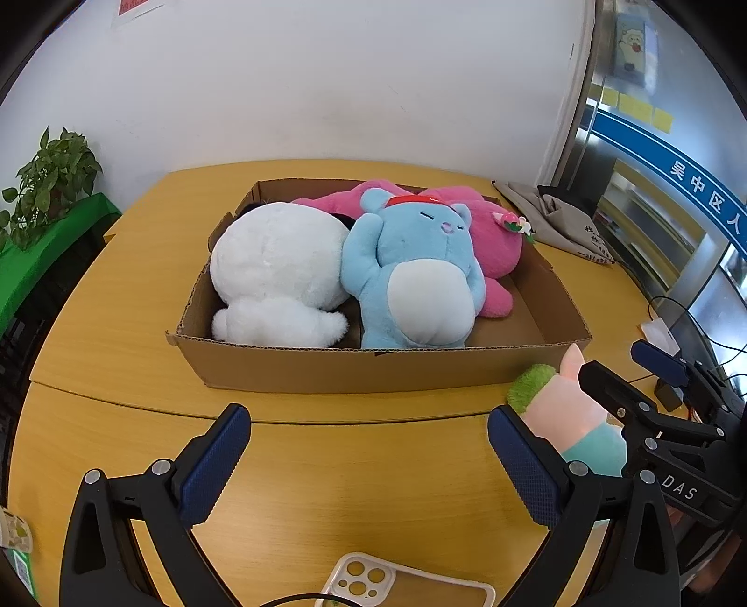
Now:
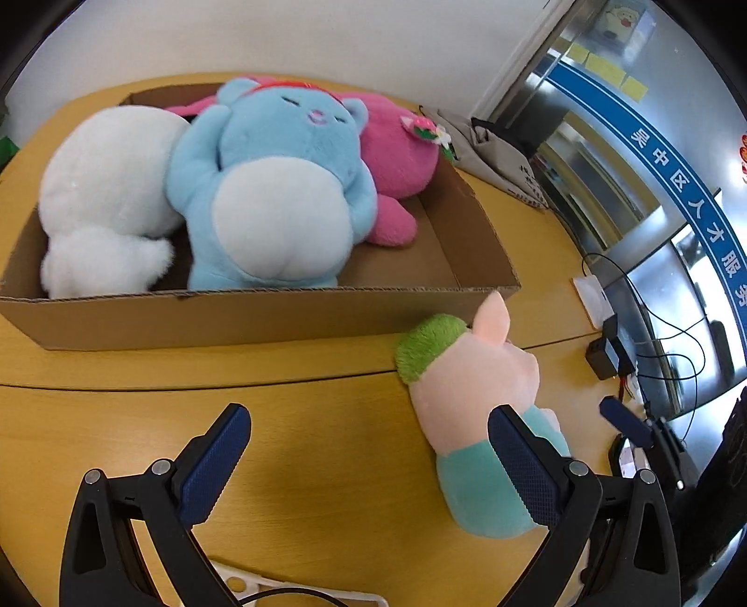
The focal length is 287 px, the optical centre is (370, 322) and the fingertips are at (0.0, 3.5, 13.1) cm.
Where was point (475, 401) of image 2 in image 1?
[566, 425]
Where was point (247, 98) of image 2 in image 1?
[389, 208]
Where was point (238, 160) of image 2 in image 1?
[398, 259]
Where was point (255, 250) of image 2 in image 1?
[419, 324]
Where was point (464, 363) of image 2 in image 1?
[556, 397]
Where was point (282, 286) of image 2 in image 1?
[437, 348]
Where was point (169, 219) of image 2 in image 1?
[338, 298]
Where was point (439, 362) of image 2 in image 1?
[539, 397]
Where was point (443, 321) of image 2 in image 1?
[539, 368]
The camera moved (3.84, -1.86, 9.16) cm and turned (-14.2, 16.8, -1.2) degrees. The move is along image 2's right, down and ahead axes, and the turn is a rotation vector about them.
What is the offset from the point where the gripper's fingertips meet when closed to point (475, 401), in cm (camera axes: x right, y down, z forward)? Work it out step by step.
Same point in image 1: (566, 425)
Lens distortion: too large to triangulate
Depth ~ 17.9 cm
Right of the camera ~ 7.1 cm
Down from the camera ~ 5.3 cm
Offset = (right, down, depth) - fingertips = (7.1, 5.3, 17.9) - (0.0, 3.5, 13.1) = (7.1, 1.8, 4.8) cm
Is that point where the fingertips would close? no
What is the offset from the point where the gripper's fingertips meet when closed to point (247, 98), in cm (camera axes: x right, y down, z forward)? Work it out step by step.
Same point in image 1: (389, 208)
Lens distortion: too large to triangulate
Depth ~ 14.8 cm
Right of the camera ~ -9.0 cm
Down from the camera ~ -16.5 cm
Offset = (right, down, depth) - fingertips = (-9.0, -16.5, 14.8) - (0.0, 3.5, 13.1) = (-9.0, -20.0, 1.7) cm
Is that point where the fingertips would close? no
